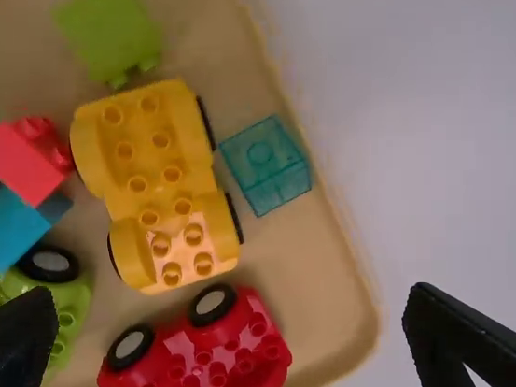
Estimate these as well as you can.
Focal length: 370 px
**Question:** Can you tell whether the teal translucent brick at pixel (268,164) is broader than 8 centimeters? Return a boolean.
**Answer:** False

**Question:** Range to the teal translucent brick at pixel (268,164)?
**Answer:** 183 millimeters

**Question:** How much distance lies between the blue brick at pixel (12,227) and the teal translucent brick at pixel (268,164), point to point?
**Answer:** 118 millimeters

